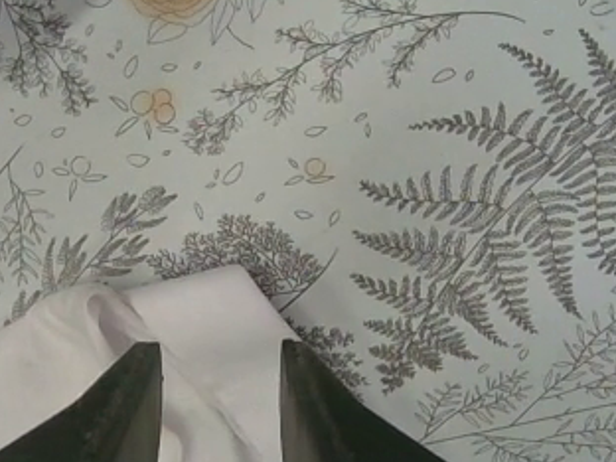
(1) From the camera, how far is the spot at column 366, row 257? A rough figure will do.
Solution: ~32 cm
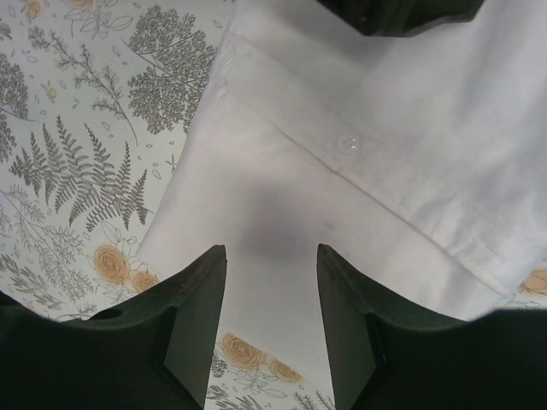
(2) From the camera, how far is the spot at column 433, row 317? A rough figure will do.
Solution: ~7 cm
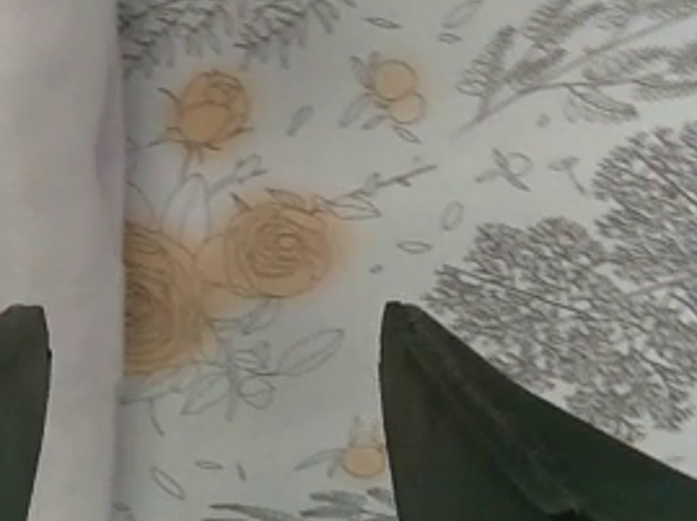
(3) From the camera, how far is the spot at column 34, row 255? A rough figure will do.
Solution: ~20 cm
